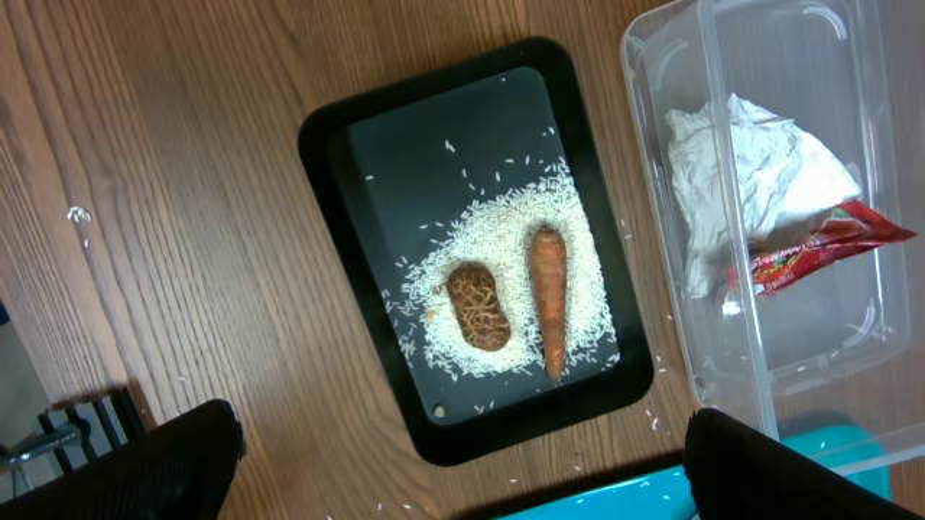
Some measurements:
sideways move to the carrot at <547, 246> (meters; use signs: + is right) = +0.059
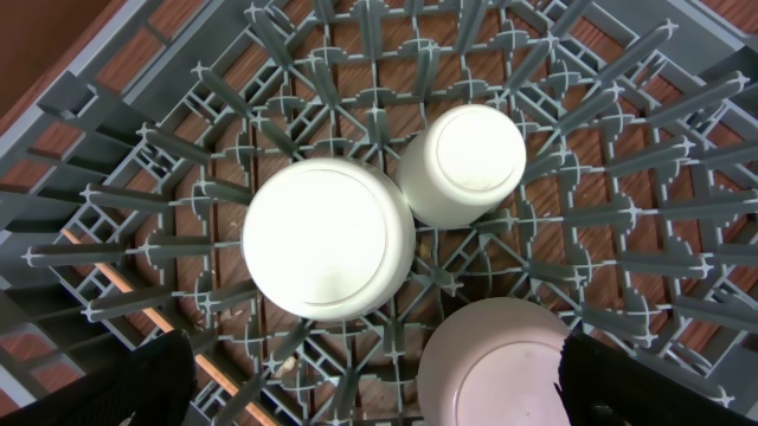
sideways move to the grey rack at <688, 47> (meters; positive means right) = +0.241
